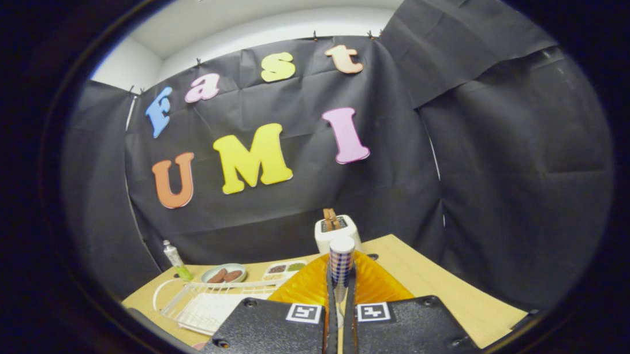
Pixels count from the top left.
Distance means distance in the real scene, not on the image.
direct distance the spot at pixel (316, 198)–the spot at pixel (193, 111) ... 859 millimeters
range to the spot at pixel (193, 111) ... 793 millimeters
the spot at pixel (387, 85) distance from viewpoint ... 819 millimeters
viewer distance to the spot at pixel (316, 198) ... 804 millimeters
